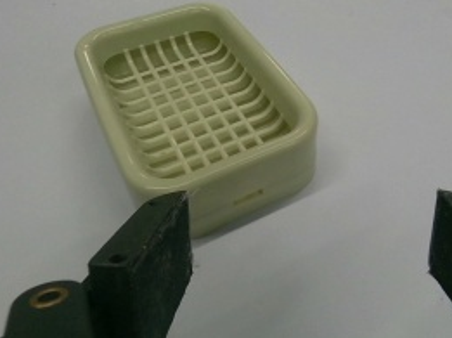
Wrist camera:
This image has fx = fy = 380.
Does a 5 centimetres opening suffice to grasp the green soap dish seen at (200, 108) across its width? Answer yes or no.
no

